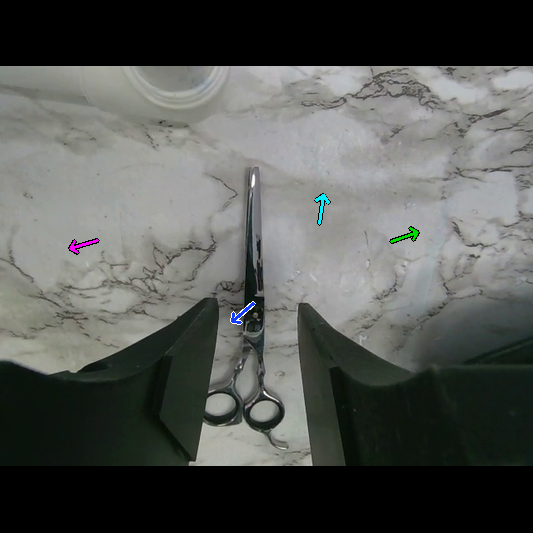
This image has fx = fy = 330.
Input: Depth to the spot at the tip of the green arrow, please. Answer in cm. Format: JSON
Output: {"value_cm": 17.5}
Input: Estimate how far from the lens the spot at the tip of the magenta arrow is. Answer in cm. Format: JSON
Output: {"value_cm": 15.4}
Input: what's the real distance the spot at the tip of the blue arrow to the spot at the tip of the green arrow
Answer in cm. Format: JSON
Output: {"value_cm": 11.0}
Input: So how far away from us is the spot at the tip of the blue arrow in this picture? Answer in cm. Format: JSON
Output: {"value_cm": 17.7}
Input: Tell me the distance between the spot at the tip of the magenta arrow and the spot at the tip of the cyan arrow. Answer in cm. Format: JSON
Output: {"value_cm": 12.5}
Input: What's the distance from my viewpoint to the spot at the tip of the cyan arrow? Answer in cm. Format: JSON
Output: {"value_cm": 16.2}
